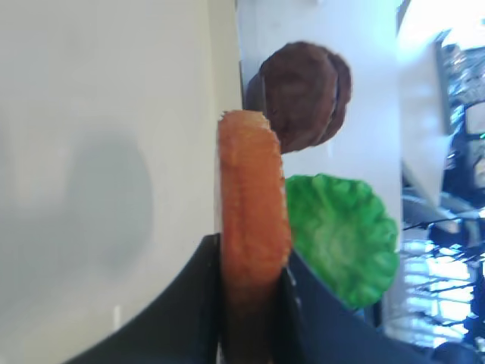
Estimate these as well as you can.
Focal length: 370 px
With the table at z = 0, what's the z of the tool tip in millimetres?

145

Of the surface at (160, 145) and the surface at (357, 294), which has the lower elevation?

surface at (160, 145)

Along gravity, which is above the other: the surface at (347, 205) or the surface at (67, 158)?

surface at (347, 205)

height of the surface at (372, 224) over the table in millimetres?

106

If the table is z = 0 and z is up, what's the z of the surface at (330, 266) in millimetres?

70

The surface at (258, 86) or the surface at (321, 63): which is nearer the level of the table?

surface at (258, 86)

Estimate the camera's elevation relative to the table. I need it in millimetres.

224

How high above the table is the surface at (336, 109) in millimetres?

91

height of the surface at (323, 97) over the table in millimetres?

87

